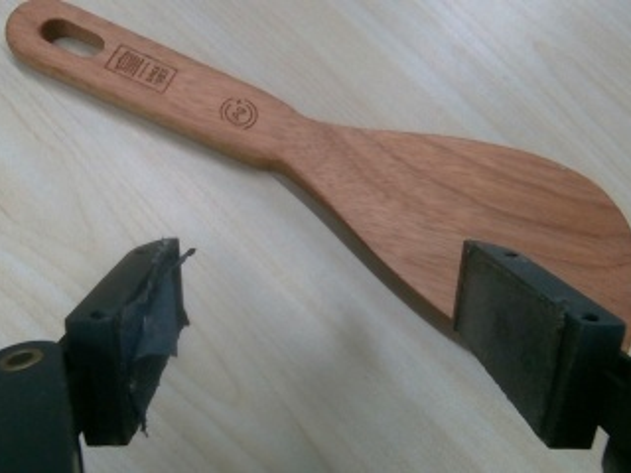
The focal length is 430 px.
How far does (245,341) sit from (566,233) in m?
0.12

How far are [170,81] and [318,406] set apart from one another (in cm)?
11.1

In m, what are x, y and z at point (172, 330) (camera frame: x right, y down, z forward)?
(-0.029, 0.019, 0.086)

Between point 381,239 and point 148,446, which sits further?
point 381,239

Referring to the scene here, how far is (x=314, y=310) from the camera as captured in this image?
134 millimetres

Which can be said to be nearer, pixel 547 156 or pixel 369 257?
pixel 369 257

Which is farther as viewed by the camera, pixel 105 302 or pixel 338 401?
pixel 338 401

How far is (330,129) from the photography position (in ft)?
0.47

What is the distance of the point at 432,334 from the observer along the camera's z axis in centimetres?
14.2

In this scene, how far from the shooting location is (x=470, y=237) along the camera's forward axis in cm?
14.9

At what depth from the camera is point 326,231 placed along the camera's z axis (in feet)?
0.47

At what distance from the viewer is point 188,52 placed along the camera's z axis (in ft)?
0.49

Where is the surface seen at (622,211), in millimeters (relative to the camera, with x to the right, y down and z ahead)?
(122, -10, 181)

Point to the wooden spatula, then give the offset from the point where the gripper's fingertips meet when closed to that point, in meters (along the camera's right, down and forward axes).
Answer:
(415,188), offset (0.034, -0.023, 0.035)

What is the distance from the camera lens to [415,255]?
0.462ft

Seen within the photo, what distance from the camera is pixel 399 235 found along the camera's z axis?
0.14 meters

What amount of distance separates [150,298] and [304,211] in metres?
0.08

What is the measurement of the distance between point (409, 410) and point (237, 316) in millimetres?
60
